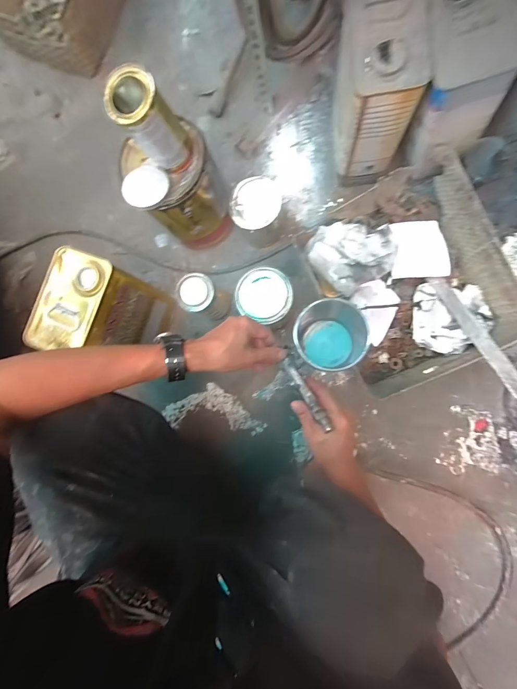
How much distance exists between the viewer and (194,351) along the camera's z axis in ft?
1.24

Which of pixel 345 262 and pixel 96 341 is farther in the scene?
pixel 345 262

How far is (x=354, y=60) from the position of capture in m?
0.43

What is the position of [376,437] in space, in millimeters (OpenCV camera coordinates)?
(244, 193, 640)

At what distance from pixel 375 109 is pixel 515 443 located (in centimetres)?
64.7

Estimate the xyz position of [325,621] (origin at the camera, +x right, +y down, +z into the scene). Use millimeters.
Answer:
(50, 206, 229)

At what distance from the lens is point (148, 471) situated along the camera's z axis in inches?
16.32

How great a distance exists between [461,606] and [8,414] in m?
0.83

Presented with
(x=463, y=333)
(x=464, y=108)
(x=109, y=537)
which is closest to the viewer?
(x=109, y=537)

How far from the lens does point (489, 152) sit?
21.43 inches

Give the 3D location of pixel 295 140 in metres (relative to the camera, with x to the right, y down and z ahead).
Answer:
(0.083, -0.458, 0.693)

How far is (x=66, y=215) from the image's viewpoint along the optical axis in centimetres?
88.3

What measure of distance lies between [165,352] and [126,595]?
0.23 meters

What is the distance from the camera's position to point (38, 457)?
31.9 cm

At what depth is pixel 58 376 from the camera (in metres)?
0.30

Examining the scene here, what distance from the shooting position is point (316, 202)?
692 mm

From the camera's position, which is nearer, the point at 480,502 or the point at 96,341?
the point at 96,341

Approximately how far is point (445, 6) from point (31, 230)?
99.3 cm

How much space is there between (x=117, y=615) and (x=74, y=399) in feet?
0.63

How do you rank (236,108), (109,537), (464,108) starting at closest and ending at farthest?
(109,537)
(464,108)
(236,108)

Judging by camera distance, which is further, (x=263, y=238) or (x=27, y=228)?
(x=27, y=228)

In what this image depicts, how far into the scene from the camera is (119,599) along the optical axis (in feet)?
0.80

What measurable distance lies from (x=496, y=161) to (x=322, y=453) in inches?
23.45
